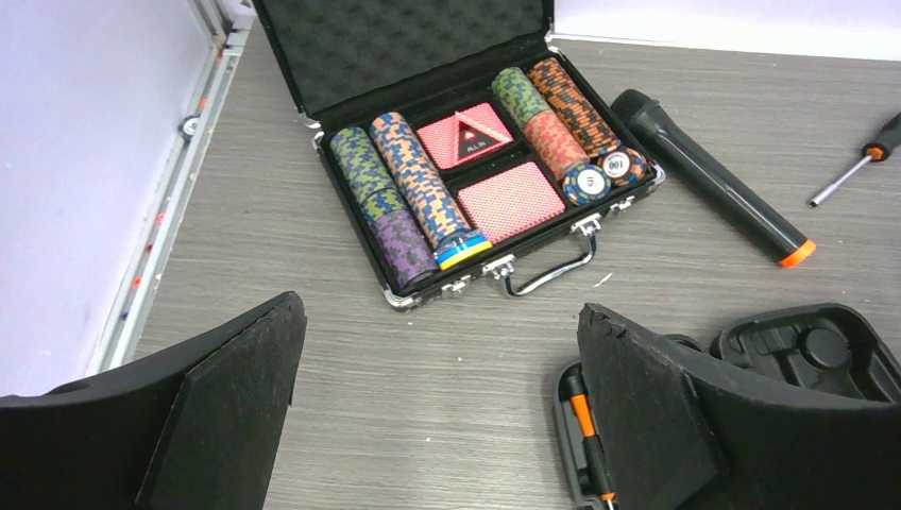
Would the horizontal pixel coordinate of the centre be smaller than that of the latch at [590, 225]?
Yes.
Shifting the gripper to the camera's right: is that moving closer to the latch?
Yes.
